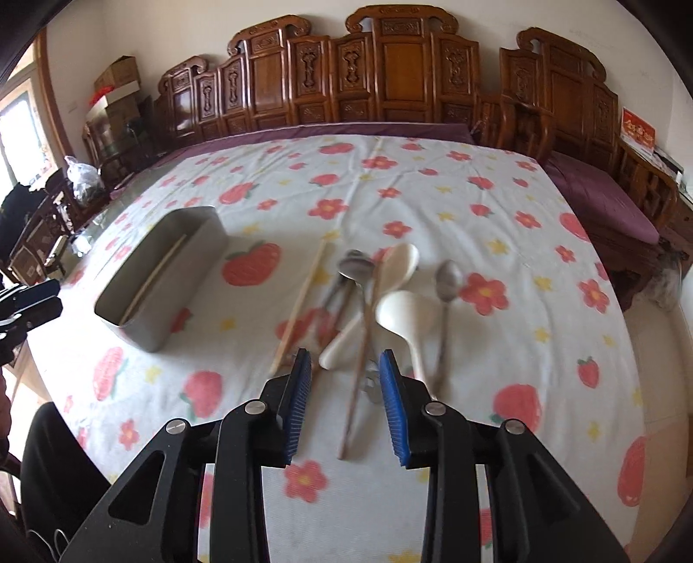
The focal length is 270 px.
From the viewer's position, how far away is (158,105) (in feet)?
4.01

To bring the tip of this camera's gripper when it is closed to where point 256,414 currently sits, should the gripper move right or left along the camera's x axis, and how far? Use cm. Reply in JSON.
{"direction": "left", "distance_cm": 2.8}

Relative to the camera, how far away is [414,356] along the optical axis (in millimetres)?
210

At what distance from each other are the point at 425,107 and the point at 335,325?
118.3 cm

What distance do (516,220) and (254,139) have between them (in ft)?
3.99

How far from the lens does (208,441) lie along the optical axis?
0.207ft

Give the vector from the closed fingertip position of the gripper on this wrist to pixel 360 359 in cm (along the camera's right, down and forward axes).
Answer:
(1.2, 2.0, 9.0)

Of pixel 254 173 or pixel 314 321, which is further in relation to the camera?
pixel 254 173

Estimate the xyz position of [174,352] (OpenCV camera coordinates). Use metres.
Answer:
(-0.185, 0.066, 0.242)

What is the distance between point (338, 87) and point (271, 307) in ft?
4.05

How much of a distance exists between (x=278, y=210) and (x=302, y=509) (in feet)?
1.26

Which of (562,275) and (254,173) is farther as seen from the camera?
(254,173)

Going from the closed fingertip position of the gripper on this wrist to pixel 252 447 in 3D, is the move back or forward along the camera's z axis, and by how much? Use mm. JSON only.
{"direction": "back", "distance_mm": 69}

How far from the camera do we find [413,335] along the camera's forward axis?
0.21m

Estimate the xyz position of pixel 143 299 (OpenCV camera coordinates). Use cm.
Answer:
(-28.6, 1.0, 29.9)

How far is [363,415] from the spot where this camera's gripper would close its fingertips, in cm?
8.6

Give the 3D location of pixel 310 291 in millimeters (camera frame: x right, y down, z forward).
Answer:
(-36, -1, 277)

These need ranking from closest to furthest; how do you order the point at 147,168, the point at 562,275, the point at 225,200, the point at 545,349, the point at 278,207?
1. the point at 545,349
2. the point at 562,275
3. the point at 278,207
4. the point at 225,200
5. the point at 147,168

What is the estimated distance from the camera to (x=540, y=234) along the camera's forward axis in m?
0.30

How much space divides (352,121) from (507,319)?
1.21 meters

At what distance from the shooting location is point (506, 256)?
281mm

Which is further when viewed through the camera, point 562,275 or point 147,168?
point 147,168

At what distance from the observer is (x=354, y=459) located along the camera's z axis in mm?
168

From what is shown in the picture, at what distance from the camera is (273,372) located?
8.70 inches

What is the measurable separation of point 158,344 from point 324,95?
4.253 feet

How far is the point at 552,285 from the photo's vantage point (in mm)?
245

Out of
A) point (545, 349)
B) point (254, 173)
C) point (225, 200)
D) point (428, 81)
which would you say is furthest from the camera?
point (428, 81)
